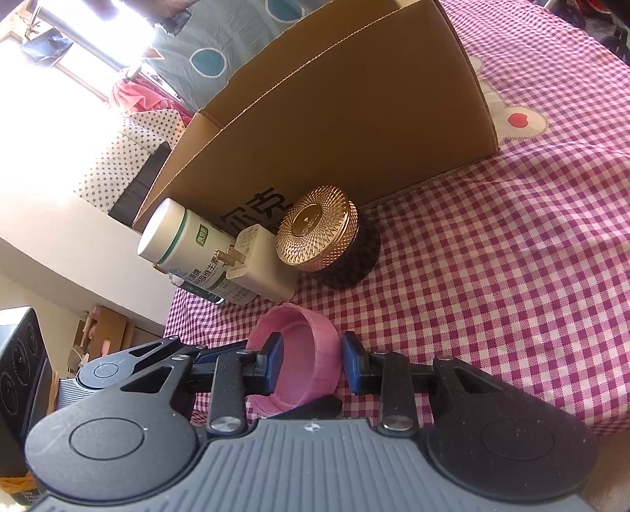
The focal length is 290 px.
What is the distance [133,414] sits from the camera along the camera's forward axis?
0.174 feet

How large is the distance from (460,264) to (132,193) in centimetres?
118.9

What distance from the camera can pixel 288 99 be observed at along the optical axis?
0.438 feet

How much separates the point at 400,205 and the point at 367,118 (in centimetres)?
6.4

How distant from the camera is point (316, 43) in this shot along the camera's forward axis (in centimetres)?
25.6

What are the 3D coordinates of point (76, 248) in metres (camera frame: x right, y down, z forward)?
(-0.757, -0.065, 0.716)

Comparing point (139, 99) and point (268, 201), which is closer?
point (268, 201)

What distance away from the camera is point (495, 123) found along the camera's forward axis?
155 millimetres

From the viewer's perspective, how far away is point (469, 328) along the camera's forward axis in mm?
124

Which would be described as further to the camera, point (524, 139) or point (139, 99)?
point (139, 99)

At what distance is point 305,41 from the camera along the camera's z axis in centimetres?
25.6

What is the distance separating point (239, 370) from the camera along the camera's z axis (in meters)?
0.08

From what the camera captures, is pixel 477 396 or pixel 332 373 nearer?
pixel 477 396

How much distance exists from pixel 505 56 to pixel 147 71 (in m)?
1.89

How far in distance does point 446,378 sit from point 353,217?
0.10m

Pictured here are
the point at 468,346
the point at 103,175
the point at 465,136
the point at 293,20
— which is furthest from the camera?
the point at 293,20

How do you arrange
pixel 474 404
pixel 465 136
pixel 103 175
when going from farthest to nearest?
1. pixel 103 175
2. pixel 465 136
3. pixel 474 404

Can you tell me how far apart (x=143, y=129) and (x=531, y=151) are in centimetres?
133.4

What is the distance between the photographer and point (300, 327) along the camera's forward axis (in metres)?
0.16

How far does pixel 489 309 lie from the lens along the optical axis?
0.12m

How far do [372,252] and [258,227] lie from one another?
80mm

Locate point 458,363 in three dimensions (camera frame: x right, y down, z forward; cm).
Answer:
(4.7, 3.0, 8.3)

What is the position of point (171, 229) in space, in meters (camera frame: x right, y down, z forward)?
(-0.097, -0.027, 0.184)
